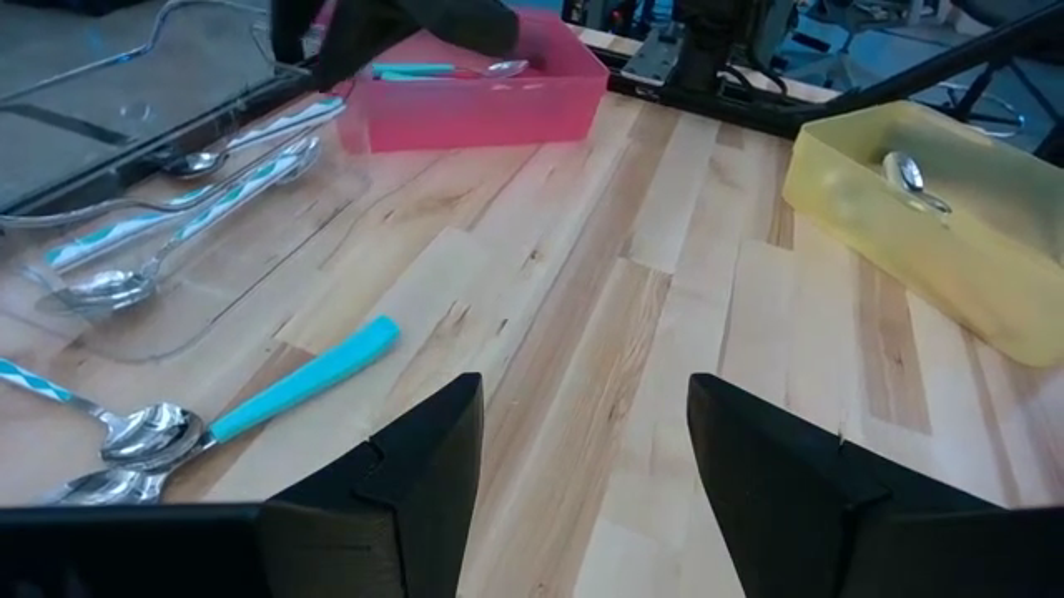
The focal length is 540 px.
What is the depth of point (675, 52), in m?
0.67
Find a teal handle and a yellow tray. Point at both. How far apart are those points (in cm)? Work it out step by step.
Teal handle: at (341, 362), depth ≈ 30.2 cm
Yellow tray: at (976, 256), depth ≈ 37.7 cm
Gap across the image ≈ 42.6 cm
Depth gap = 37.7 - 30.2 = 7.5 cm
Distance = √(gap across the image² + depth gap²) = √(42.6² + 7.5²) = 43.3 cm
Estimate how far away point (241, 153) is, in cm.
44.9
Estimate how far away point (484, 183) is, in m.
0.46
